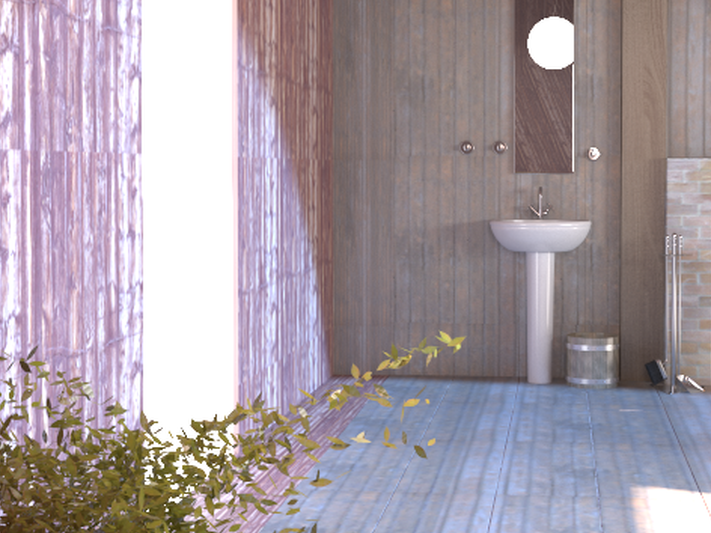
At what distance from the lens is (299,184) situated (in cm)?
709

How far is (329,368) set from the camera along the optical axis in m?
7.98

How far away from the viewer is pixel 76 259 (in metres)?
4.03

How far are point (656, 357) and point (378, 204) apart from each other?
1869 mm

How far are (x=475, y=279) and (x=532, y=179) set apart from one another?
2.24 feet

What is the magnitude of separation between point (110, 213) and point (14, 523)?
2892mm

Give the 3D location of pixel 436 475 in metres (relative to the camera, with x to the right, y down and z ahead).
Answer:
(0.33, 0.84, 5.44)

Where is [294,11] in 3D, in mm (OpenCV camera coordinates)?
(-315, -1326, 6918)

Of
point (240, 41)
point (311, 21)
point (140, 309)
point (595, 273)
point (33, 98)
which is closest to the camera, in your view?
point (33, 98)

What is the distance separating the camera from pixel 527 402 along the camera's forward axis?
278 inches

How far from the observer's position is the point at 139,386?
4.62 metres

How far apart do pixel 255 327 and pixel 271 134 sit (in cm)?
95

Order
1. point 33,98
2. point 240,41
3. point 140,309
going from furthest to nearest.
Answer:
point 240,41 > point 140,309 > point 33,98

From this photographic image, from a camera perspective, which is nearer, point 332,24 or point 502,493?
point 502,493

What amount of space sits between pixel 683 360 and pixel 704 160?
1.15 m

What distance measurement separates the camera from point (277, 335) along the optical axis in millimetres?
6653

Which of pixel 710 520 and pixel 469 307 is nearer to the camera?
pixel 710 520

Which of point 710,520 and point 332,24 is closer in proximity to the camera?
point 710,520

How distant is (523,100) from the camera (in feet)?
25.6

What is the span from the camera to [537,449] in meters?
5.90

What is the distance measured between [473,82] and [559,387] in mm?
1866

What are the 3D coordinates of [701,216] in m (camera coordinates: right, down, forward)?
(1.97, -0.29, 7.51)

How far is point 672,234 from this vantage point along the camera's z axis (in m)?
7.39
